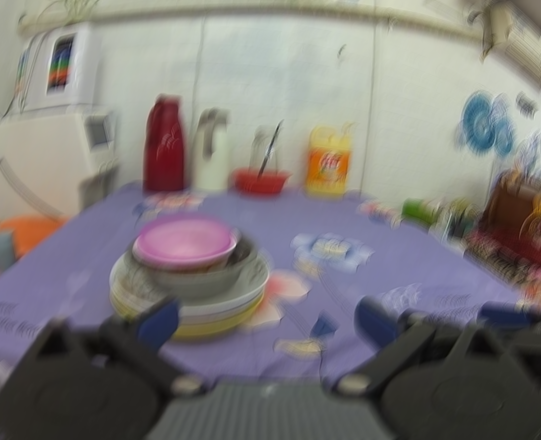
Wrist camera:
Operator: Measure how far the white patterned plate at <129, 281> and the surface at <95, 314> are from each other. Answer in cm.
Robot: 5.5 cm or so.
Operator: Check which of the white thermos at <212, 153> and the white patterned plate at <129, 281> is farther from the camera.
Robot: The white thermos is further.
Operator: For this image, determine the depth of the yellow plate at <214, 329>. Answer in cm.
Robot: 24.1 cm, roughly.
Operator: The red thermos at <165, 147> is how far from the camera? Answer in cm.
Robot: 79.4 cm or so.
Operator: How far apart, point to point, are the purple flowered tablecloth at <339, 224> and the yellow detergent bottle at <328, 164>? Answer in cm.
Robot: About 34.1 cm.
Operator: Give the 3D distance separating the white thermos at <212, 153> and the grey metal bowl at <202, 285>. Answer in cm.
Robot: Just about 62.4 cm.
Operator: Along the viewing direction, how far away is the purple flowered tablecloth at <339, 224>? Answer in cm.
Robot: I'd estimate 65.2 cm.
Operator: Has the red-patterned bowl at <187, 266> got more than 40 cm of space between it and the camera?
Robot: No.
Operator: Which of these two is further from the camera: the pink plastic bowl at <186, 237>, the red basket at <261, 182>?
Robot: The red basket, it's more distant.
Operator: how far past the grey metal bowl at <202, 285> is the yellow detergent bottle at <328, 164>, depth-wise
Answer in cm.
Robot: About 68.9 cm further away.
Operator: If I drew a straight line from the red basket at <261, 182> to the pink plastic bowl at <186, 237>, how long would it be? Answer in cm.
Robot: It comes to 54.5 cm.
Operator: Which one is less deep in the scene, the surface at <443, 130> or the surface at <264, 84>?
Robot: I'd say the surface at <264, 84>.
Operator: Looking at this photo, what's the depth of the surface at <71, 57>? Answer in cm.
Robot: 59.9 cm, roughly.
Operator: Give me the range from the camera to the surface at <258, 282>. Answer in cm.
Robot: Depth: 28.0 cm.
